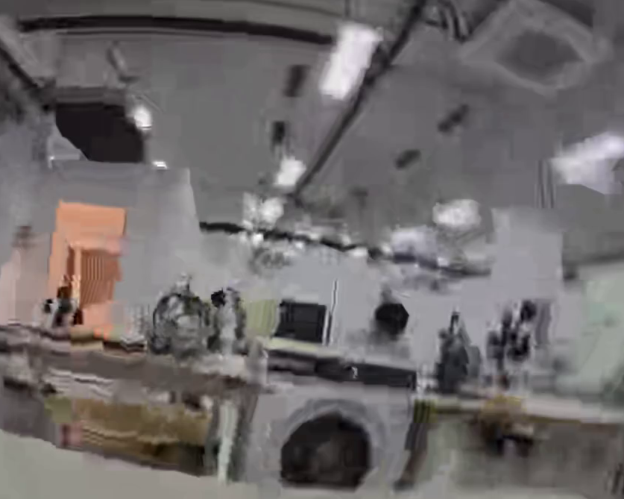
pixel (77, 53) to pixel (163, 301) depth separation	441 cm
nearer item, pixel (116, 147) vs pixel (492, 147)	Pixel (116, 147)
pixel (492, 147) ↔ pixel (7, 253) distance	827 cm
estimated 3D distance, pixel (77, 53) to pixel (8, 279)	409 cm
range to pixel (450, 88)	735 cm
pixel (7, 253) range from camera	495 cm
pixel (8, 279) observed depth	503 cm
